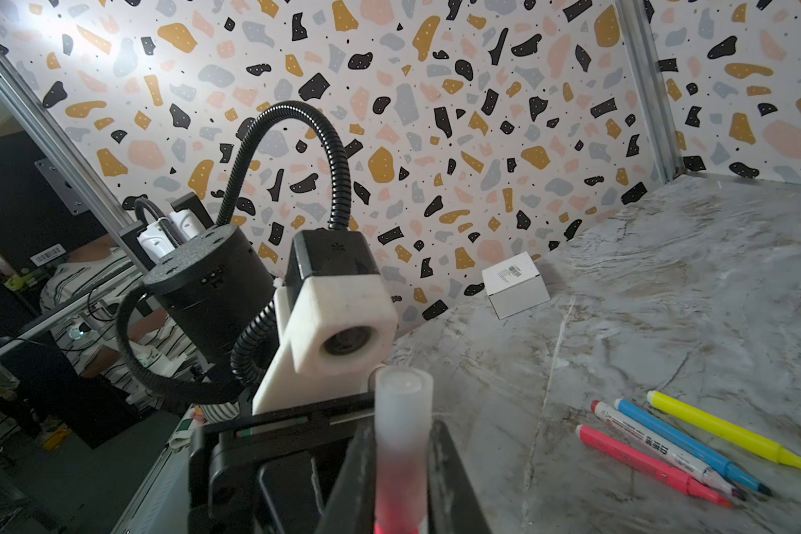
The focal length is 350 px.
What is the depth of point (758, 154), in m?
0.572
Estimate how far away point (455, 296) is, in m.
0.782
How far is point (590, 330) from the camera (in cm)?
48.4
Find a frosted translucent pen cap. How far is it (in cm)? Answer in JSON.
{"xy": [402, 416], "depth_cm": 8.1}
